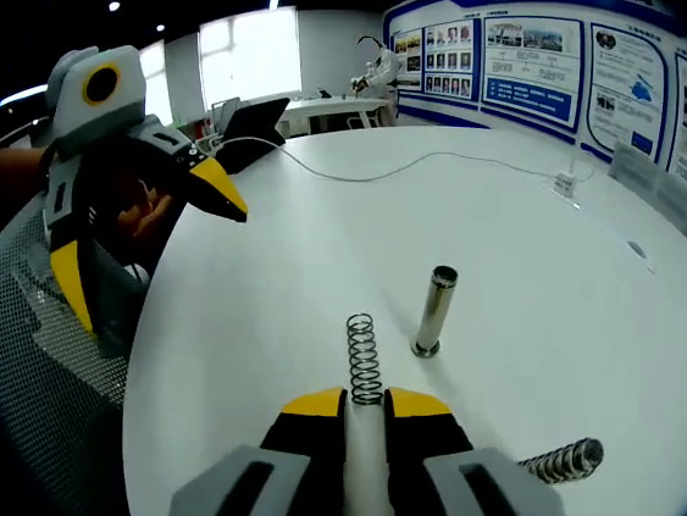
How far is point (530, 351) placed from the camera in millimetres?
122

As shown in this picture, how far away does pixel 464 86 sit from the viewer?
2.26 meters

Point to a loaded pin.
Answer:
[564,461]

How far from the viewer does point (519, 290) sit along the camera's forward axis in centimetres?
16.3

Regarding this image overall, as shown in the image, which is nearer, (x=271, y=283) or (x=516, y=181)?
(x=271, y=283)

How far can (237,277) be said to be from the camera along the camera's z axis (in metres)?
0.20

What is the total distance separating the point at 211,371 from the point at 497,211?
1.039 ft

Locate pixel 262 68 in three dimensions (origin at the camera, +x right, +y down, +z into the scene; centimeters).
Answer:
(-138.3, -306.6, 320.1)

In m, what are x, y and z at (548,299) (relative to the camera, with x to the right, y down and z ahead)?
(0.158, 0.031, 0.152)

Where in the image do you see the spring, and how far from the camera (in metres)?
(363,351), 0.140 metres

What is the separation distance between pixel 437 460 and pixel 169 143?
20.8 centimetres

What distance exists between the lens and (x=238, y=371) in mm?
134

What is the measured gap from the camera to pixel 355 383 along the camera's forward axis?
12.5 cm

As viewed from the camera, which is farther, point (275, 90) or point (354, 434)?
point (275, 90)

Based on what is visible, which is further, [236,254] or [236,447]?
[236,254]

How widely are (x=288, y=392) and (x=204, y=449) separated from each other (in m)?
0.06

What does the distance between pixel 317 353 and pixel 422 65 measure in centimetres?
400.8

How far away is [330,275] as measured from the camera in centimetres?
19.5

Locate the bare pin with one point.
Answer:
[435, 312]

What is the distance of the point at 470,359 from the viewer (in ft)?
0.42
